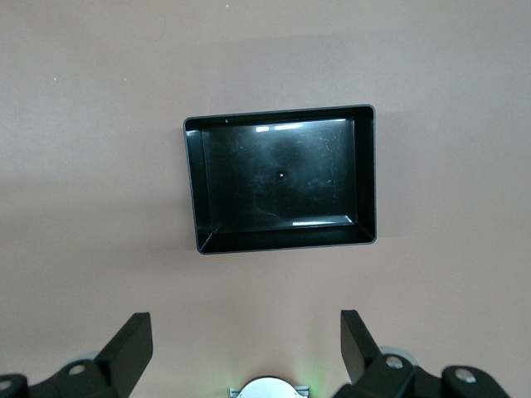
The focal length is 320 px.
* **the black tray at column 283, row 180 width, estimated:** 326 millimeters
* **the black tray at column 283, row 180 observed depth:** 648 millimeters
